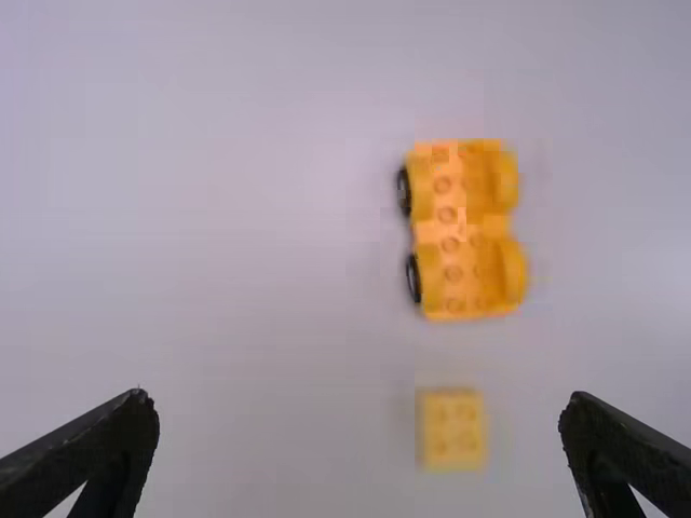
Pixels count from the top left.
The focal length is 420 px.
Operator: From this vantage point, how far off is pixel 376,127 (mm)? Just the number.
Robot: 242
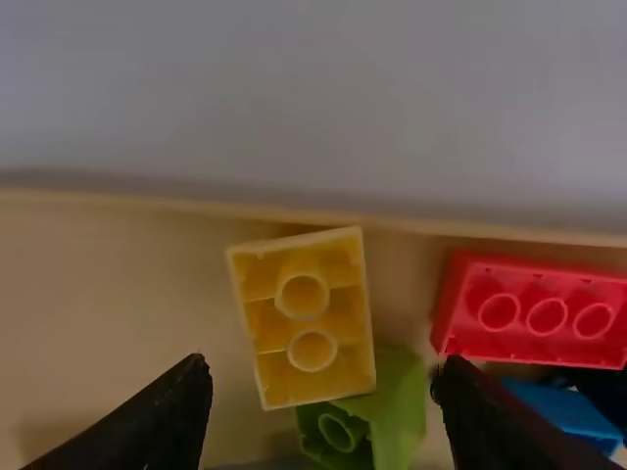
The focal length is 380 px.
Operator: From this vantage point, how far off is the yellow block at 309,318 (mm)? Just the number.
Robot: 96
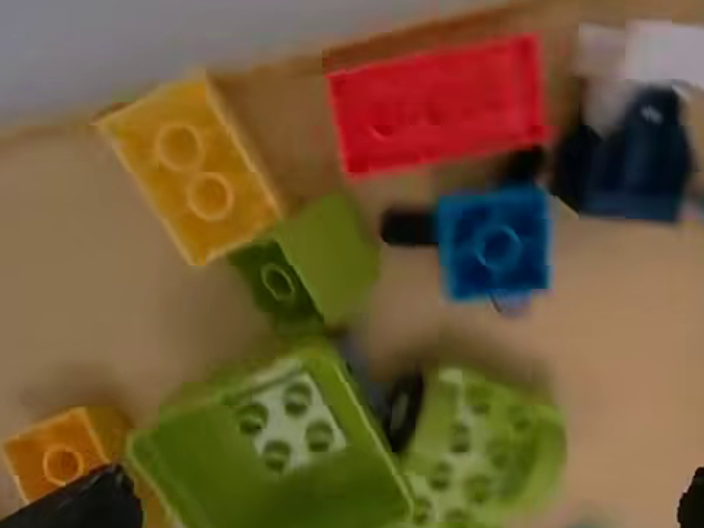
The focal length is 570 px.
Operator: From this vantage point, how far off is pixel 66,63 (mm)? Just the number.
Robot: 187
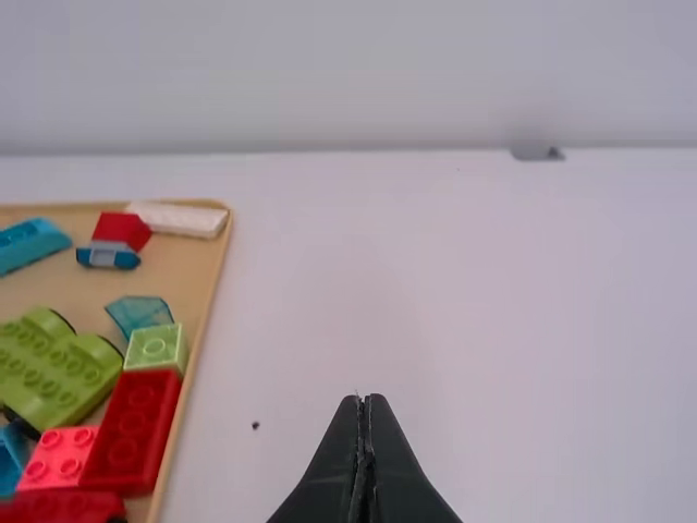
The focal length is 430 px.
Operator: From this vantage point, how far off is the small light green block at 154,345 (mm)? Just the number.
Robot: 269
